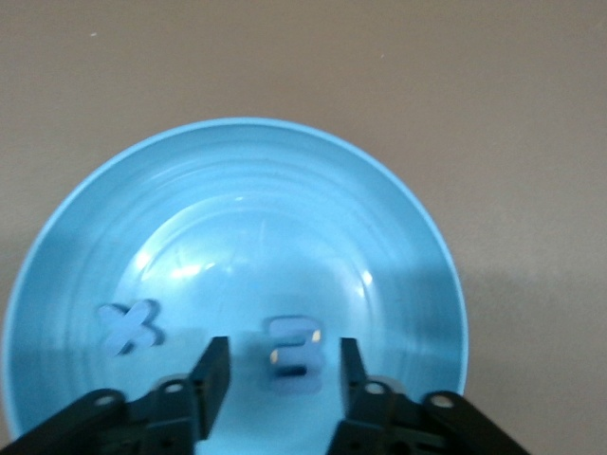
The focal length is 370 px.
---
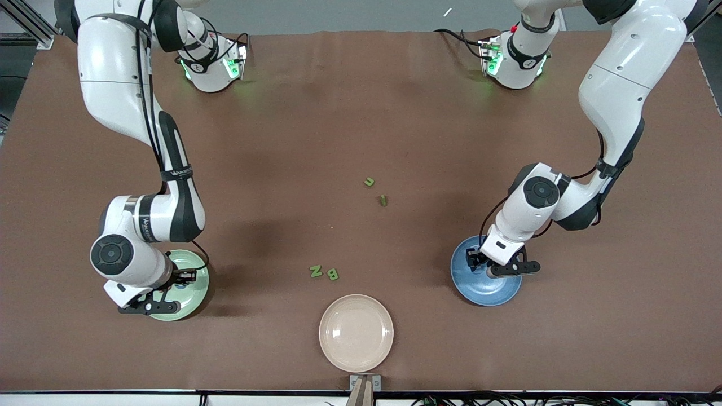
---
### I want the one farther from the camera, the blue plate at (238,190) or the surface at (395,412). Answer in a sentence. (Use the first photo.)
As for the blue plate at (238,190) and the surface at (395,412), the farther away is the blue plate at (238,190).

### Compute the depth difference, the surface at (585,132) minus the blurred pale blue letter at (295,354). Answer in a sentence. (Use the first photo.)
Measured from the camera, the surface at (585,132) sits behind the blurred pale blue letter at (295,354) by 3.8 cm.

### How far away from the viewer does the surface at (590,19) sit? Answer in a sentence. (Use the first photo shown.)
Relative to the camera, the surface at (590,19) sits at a depth of 22.3 cm.

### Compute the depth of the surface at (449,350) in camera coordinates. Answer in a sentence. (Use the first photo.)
Looking through the camera, the surface at (449,350) is about 17.0 cm away.

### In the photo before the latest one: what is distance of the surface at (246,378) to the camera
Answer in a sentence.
Looking through the camera, the surface at (246,378) is about 17.7 cm away.

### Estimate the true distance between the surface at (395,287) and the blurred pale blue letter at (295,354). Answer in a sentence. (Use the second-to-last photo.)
The straight-line distance between the surface at (395,287) and the blurred pale blue letter at (295,354) is 5.9 cm.

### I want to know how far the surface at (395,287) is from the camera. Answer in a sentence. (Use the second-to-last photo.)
The image puts the surface at (395,287) at a depth of 18.3 cm.

